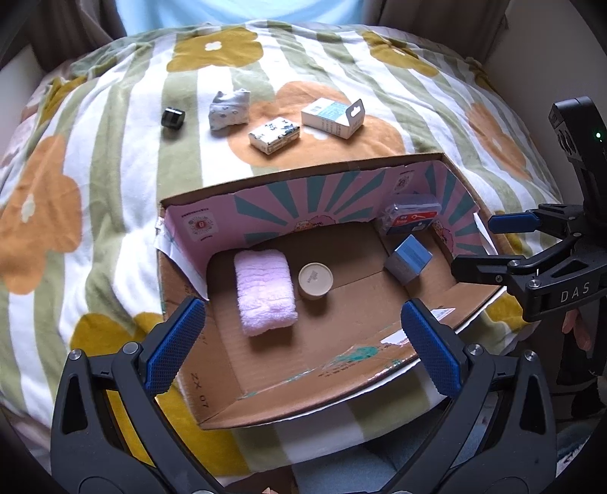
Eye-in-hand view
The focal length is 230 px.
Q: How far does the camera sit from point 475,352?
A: roughly 0.065 m
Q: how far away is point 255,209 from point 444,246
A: roughly 0.255 m
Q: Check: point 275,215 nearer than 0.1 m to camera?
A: no
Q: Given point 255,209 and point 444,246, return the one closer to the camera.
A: point 255,209
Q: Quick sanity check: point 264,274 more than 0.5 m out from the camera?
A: no
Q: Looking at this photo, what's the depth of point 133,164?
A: roughly 0.286 m
